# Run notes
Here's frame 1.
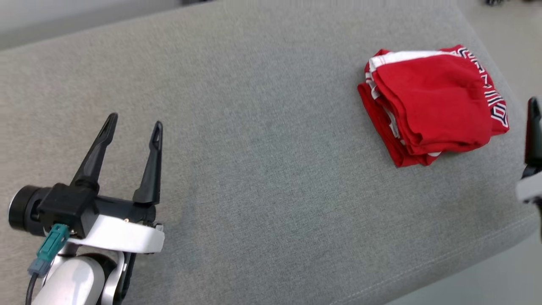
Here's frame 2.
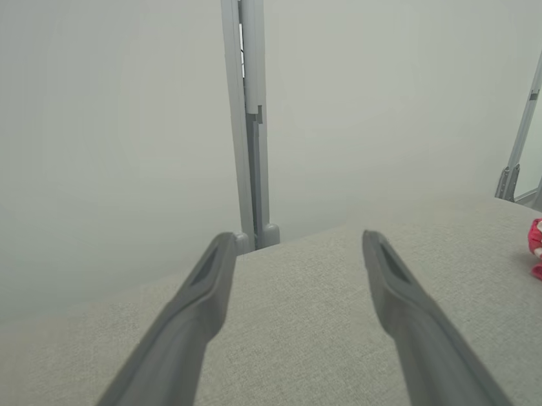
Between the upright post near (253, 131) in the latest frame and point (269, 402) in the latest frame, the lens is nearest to point (269, 402) in the latest frame.
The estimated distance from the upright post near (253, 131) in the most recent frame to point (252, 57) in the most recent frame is 136 mm.
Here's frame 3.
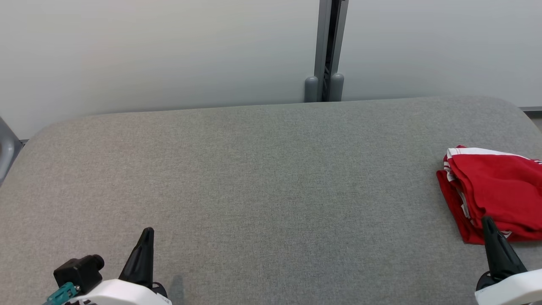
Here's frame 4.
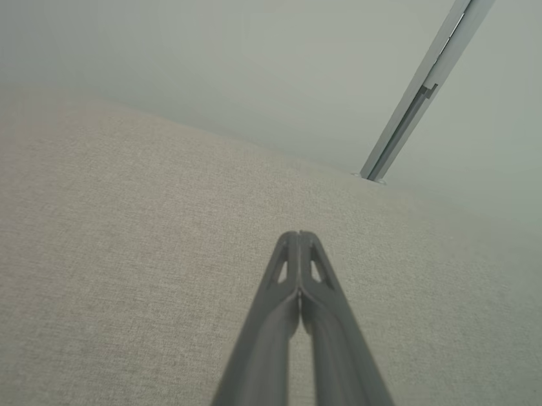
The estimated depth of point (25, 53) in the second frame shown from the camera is 456 mm.
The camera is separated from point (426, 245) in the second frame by 391 mm.
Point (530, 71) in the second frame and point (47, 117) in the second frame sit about 1308 mm from each other.
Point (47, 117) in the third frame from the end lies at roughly 492 mm from the camera.
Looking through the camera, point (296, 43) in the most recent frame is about 650 mm away.
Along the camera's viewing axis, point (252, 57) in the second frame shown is 597 mm out.
